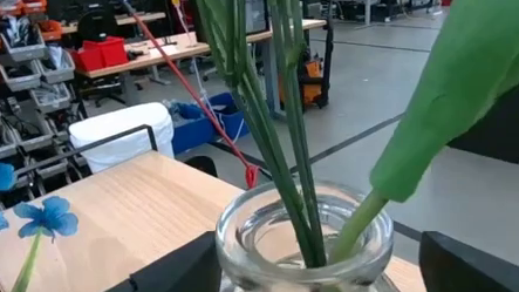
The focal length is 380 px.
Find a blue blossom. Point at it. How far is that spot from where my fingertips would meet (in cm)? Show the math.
Where the fingertips would meet: at (319, 245), depth ~ 10.9 cm
Blue blossom: at (50, 218), depth ~ 24.3 cm
Forward = object depth - fingertip depth = 24.3 - 10.9 = 13.4 cm
Right of the fingertips ~ -16.1 cm
Down from the fingertips ~ 0.6 cm
Distance = sqrt(forward**2 + right**2 + down**2) = sqrt(13.4**2 + (-16.1)**2 + 0.6**2) = 21.0 cm
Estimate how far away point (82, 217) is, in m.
0.346
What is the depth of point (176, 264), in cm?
8.1
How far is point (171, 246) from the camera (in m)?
0.300
